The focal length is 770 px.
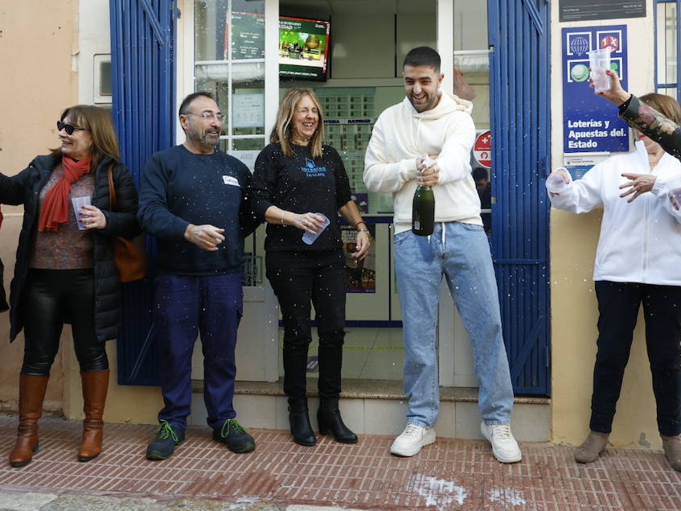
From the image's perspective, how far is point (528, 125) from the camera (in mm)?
4672

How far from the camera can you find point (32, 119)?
542 cm

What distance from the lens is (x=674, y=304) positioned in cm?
422

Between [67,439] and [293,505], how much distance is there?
75.1 inches

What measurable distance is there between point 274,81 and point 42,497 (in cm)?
295

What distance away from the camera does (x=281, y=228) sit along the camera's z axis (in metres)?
4.60

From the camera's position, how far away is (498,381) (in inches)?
177

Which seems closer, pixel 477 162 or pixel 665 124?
pixel 665 124

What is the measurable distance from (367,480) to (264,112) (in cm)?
255

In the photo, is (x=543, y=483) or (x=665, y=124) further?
(x=543, y=483)

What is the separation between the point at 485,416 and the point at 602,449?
2.28 ft

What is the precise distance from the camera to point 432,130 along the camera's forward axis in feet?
14.6

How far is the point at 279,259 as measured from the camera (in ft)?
15.1

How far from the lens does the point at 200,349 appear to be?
526cm

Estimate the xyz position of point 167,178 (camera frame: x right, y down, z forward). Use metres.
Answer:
(-1.02, -0.46, 4.60)

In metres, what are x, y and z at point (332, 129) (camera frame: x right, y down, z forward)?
(-0.08, -1.28, 7.79)

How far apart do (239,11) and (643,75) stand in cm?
269

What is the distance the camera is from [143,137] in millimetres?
5149

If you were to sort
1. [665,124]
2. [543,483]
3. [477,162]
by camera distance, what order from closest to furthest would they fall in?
1. [665,124]
2. [543,483]
3. [477,162]

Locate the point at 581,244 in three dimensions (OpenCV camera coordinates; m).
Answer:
(1.47, -0.07, 4.69)

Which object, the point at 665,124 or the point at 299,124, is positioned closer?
the point at 665,124

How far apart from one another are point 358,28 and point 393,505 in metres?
5.42

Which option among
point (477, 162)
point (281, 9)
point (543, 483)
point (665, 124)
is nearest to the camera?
point (665, 124)
